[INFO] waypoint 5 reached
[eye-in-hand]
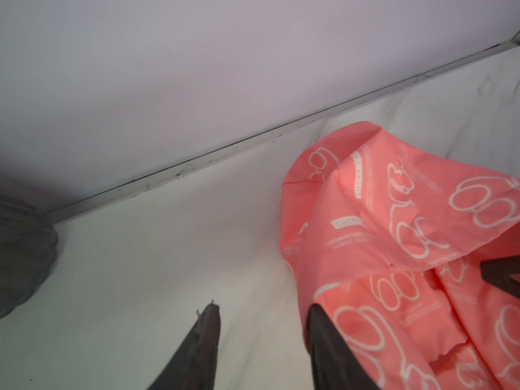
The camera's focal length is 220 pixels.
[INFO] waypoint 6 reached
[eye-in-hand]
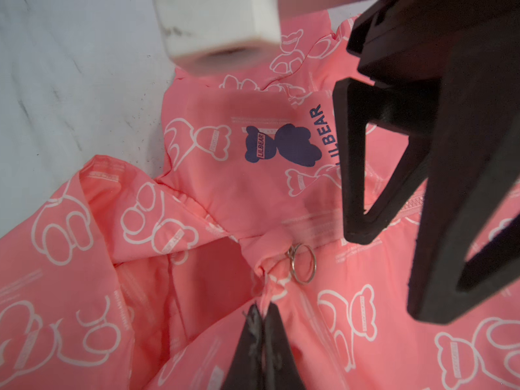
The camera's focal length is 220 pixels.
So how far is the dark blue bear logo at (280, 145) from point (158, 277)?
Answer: 14.5 centimetres
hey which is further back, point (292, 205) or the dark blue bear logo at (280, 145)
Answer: the dark blue bear logo at (280, 145)
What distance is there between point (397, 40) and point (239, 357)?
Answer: 11.2 centimetres
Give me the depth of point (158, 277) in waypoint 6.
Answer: 17.3 centimetres
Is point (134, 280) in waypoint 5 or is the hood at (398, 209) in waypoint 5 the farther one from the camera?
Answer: point (134, 280) in waypoint 5
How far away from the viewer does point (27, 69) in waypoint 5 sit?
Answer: 16.0 centimetres
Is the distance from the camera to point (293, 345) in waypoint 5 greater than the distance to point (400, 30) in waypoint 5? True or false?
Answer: false
